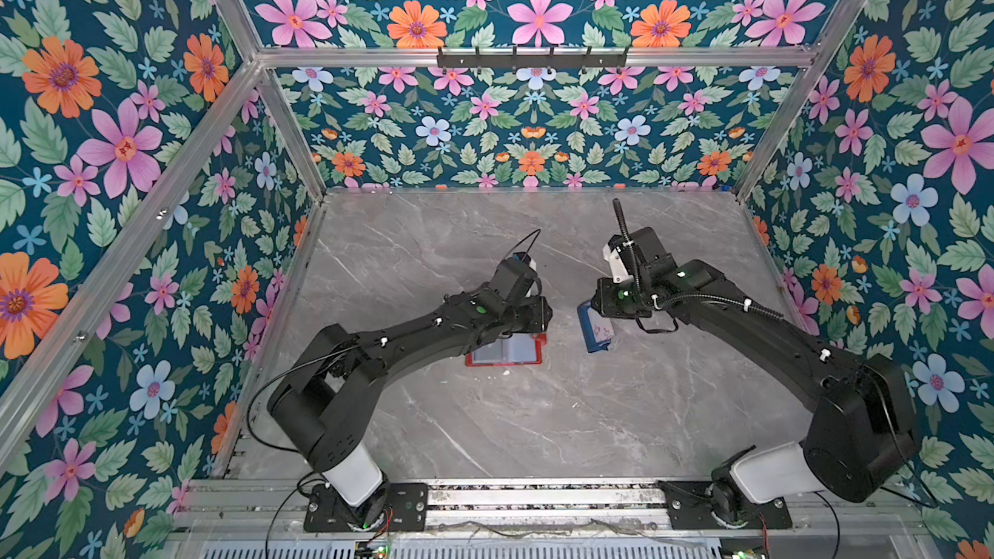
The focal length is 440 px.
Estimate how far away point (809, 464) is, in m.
0.481
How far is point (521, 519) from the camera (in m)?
0.748
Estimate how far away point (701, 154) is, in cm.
117.7
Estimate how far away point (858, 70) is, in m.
0.863
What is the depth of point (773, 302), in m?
1.013
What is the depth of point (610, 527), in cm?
73.8
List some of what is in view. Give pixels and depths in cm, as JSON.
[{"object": "black hook rack", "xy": [443, 61], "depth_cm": 93.4}]
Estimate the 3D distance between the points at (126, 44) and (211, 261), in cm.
39.2
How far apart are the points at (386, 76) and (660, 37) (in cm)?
59.9
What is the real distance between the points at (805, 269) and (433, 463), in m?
0.914
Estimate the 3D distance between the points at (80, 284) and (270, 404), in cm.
34.5
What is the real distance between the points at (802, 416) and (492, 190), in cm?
88.0
